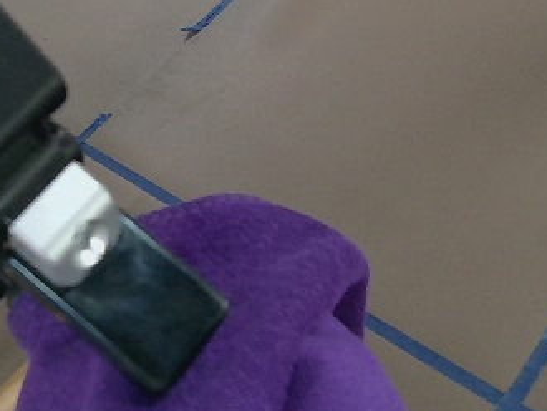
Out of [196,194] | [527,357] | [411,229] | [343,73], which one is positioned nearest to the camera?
[527,357]

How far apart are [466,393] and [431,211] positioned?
133 mm

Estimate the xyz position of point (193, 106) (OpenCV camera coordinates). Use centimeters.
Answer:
(-7.0, -8.6, 66.3)

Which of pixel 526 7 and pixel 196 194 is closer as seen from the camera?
pixel 196 194

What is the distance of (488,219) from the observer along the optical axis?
542 mm

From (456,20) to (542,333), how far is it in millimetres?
291

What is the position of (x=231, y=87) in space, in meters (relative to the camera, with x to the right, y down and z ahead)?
(-0.037, -0.104, 0.668)

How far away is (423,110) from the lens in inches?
24.02

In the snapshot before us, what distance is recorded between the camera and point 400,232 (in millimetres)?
548

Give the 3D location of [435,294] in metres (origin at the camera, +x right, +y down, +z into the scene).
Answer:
(0.103, 0.057, 0.514)

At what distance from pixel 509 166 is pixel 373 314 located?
0.149 m

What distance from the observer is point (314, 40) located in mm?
683

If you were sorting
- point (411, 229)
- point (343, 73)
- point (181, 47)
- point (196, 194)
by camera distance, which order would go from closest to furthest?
1. point (411, 229)
2. point (196, 194)
3. point (343, 73)
4. point (181, 47)

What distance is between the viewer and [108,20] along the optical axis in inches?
30.01

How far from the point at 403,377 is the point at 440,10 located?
0.336 meters

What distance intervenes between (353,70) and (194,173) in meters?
0.160

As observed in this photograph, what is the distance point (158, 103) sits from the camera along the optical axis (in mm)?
673

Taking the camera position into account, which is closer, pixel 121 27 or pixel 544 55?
pixel 544 55

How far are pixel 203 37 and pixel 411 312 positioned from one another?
0.342 m

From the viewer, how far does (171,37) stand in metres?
0.725

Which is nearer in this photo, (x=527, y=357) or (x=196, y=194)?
(x=527, y=357)

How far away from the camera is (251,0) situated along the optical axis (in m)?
0.734

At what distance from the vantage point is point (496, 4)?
66.6cm
